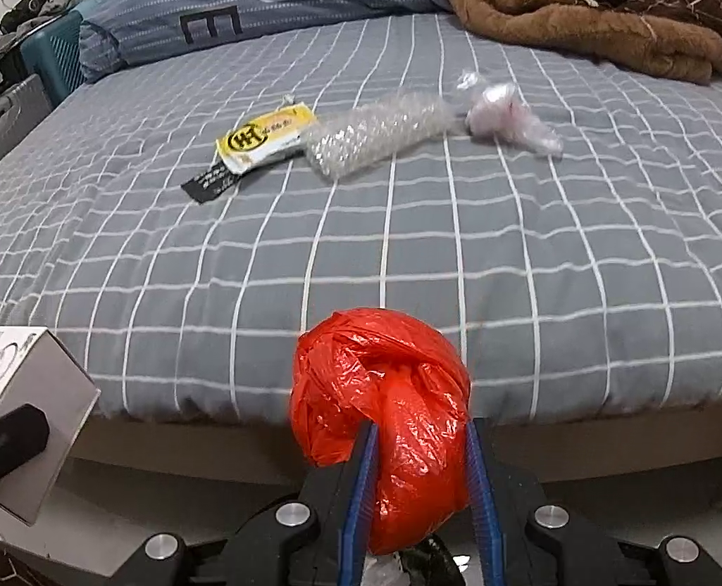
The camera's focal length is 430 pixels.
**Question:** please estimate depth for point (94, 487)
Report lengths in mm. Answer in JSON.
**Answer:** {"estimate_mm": 764}

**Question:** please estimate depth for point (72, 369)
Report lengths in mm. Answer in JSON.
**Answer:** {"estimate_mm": 151}

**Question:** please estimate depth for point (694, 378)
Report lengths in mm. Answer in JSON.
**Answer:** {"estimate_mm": 222}

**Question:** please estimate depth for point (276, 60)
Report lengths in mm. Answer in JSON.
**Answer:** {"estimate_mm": 707}

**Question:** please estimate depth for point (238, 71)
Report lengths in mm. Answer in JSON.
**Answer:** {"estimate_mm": 697}

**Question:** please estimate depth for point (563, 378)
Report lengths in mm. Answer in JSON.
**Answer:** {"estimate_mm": 243}

